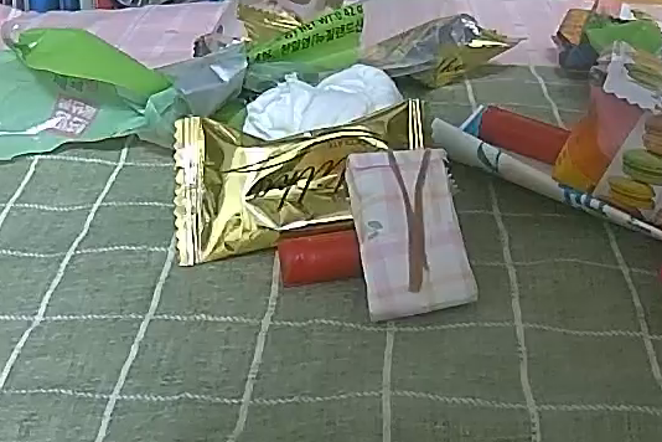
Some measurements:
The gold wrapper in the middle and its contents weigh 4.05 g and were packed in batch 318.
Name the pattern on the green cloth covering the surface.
White grid lines
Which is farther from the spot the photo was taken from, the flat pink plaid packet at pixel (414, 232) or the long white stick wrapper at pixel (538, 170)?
the long white stick wrapper
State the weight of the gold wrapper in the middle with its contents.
4.05 g
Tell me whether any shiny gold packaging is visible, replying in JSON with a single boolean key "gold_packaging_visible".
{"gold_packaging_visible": true}
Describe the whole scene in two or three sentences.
Several packets and wrappers lie on a green cloth, with a gold wrapper, a small plaid packet and a red cylindrical object near the middle. Behind them are a crumpled white item and green packaging. More colorful packaging, including a piece with macarons pictured on it, sits at the right.
